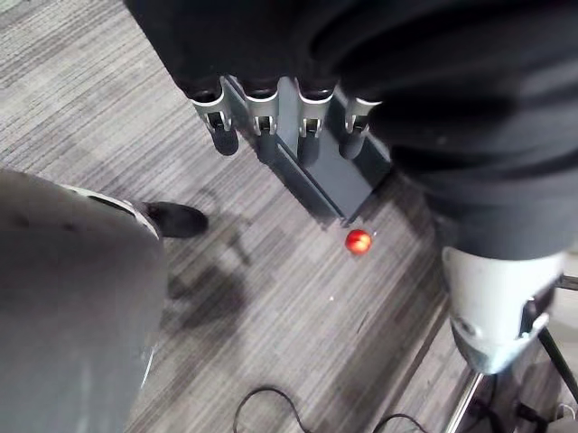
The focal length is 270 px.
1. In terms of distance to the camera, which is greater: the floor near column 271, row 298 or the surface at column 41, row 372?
floor near column 271, row 298
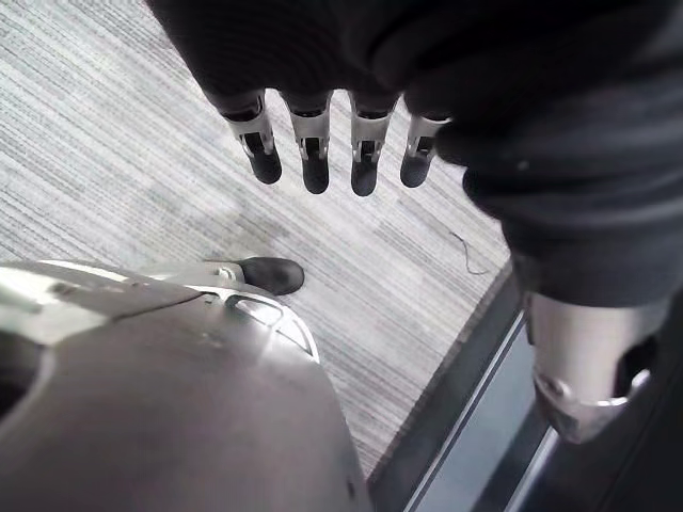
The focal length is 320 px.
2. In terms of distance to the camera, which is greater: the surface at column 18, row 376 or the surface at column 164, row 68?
surface at column 164, row 68
